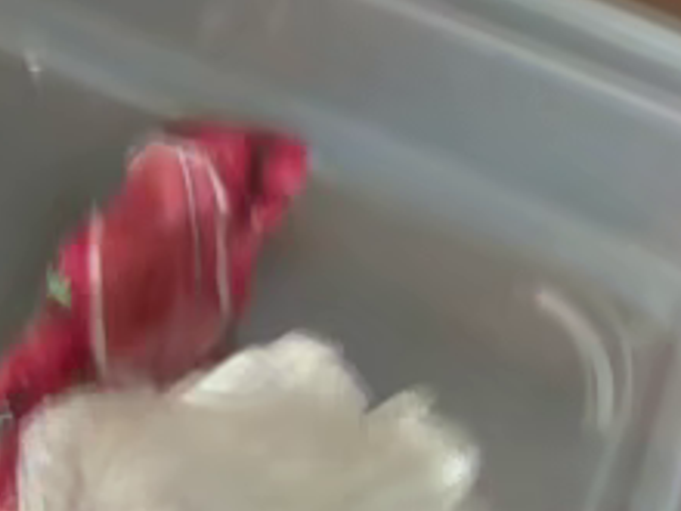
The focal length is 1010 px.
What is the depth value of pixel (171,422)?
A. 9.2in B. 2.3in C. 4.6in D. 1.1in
A.
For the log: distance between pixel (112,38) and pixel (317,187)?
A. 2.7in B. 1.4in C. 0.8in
A.
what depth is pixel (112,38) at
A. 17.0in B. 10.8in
B.
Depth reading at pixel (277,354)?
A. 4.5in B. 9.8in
B.
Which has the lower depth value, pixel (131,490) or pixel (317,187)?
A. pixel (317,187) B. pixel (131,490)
B.
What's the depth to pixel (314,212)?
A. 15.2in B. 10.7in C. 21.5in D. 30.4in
B.
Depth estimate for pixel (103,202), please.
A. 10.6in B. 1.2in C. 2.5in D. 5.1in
A.
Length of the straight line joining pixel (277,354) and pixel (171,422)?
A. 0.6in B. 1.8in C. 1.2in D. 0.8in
C.
